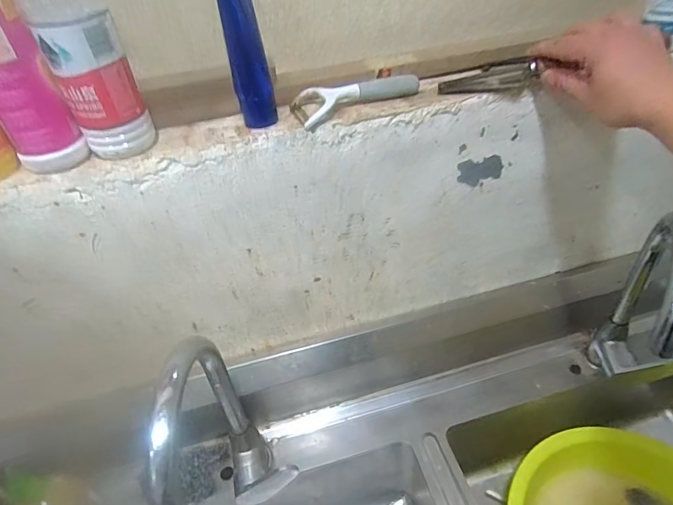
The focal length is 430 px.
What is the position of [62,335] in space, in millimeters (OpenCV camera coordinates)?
(-331, 100, 525)

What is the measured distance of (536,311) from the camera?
2.463ft

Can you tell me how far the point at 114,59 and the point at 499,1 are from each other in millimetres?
420

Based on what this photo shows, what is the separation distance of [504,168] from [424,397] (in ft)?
1.345

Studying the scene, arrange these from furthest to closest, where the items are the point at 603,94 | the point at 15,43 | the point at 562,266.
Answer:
the point at 562,266
the point at 603,94
the point at 15,43

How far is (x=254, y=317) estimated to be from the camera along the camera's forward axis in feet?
1.998

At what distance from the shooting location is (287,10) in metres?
0.450

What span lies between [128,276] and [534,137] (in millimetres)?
509

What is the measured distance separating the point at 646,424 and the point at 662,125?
747 millimetres

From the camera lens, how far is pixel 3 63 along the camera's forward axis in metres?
0.353

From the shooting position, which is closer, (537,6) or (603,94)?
(603,94)

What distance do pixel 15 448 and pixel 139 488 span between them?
0.169m

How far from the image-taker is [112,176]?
42.8 centimetres

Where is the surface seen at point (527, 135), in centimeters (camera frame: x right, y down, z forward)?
(23.1, -14.1, 52.3)

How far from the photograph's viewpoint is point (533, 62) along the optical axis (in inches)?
18.27

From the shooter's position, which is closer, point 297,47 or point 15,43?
point 15,43

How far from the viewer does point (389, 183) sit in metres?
0.519

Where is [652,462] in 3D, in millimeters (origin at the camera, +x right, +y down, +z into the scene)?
(510, 339, 701)

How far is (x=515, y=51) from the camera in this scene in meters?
0.525

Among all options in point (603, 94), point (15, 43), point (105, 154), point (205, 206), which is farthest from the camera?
point (205, 206)

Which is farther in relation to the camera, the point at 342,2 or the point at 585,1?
the point at 585,1

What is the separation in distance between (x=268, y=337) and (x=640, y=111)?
0.512 metres

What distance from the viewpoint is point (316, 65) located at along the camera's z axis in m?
0.494
